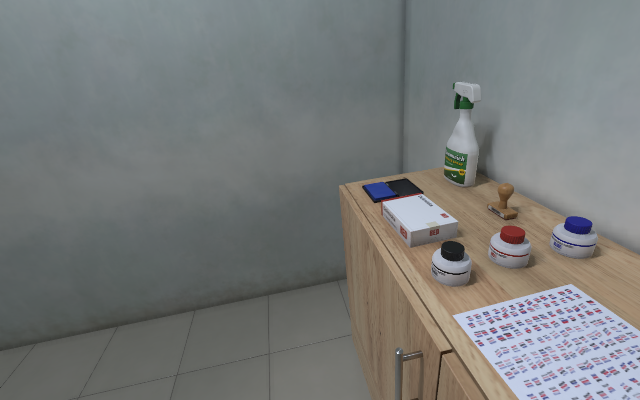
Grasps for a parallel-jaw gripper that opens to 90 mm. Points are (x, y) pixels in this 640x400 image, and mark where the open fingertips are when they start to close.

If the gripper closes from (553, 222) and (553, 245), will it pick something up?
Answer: No

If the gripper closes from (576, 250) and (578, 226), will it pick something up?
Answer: Yes

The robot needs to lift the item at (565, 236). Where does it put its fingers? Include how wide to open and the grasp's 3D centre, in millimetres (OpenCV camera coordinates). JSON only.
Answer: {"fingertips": [[546, 231], [604, 242]], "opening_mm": 79, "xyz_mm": [457, 66, 521]}

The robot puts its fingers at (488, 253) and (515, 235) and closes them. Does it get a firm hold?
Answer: Yes

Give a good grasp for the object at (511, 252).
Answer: [[483, 242], [537, 252]]

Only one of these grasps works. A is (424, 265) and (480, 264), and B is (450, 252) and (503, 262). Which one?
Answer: A

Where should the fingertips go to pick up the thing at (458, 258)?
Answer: [[425, 258], [478, 268]]

